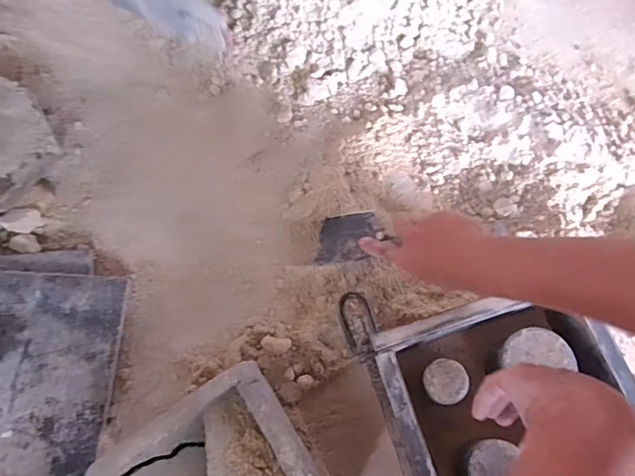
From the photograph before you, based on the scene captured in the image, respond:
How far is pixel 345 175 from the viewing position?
26.10 inches

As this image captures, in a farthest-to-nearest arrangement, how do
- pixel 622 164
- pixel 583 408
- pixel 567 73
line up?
pixel 567 73, pixel 622 164, pixel 583 408

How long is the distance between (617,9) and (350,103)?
0.499m

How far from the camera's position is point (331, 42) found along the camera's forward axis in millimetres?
729

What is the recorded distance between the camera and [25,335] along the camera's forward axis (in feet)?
1.935

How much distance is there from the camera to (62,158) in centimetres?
71.0

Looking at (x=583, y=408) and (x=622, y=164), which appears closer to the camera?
(x=583, y=408)

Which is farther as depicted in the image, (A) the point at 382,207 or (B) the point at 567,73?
(B) the point at 567,73

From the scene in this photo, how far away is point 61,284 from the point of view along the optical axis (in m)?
0.618

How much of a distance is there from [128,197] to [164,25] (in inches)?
10.40

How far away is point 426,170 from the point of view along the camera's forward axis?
67.7 cm

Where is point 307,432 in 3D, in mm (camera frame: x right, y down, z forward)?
(-11, 235, 561)

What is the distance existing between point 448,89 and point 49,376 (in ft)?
2.150

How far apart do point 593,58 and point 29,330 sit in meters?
0.917

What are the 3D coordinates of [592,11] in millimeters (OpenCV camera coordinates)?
(472, -388, 763)

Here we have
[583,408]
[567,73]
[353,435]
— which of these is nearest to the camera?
[583,408]

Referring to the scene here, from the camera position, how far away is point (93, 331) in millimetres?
606

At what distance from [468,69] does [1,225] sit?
71.8 centimetres

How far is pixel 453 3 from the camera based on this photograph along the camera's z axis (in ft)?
2.459

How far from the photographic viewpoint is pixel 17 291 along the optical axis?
604mm

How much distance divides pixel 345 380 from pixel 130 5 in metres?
0.625

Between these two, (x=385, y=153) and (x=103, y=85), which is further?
(x=103, y=85)

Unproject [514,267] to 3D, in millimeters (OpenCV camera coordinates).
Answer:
(167, 25, 380)
